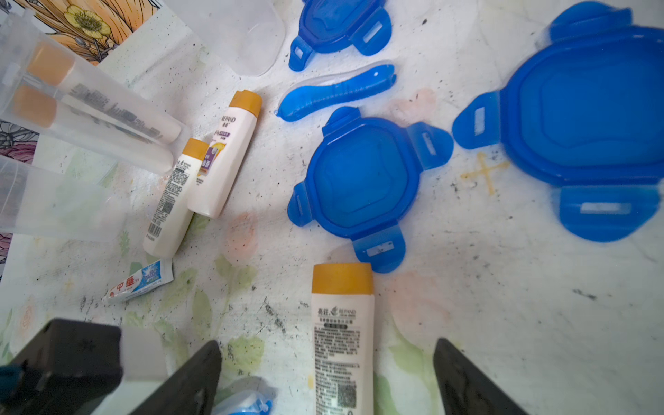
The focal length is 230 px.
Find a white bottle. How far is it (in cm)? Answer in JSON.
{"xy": [231, 139], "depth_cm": 21.6}
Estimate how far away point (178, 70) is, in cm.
33.7
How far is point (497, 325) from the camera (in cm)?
12.7
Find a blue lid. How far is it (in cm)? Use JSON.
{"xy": [356, 192], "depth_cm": 16.9}
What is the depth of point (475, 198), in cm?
14.3
